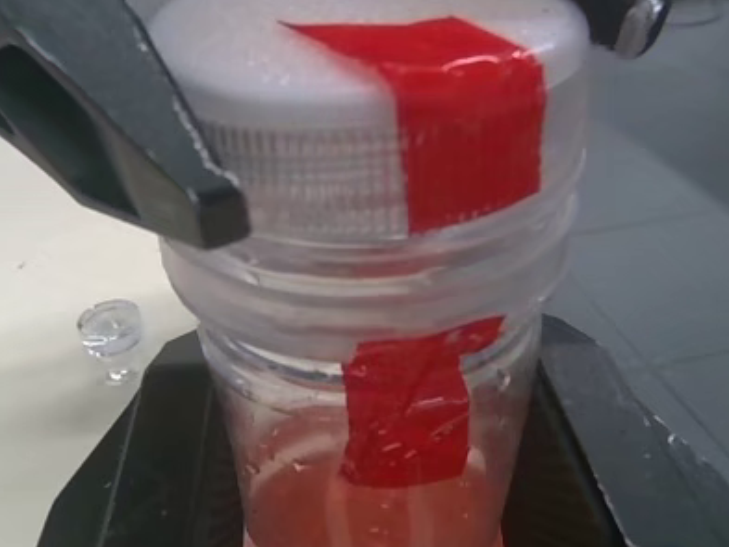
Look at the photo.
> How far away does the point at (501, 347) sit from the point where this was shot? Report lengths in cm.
6.2 centimeters.
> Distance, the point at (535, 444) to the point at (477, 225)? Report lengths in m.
0.023 meters.
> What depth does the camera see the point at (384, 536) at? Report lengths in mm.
67 millimeters.
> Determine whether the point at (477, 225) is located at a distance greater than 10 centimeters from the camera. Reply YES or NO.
NO.
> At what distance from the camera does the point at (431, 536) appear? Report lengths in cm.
6.8 centimeters.
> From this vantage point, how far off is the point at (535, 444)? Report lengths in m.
0.067 meters.
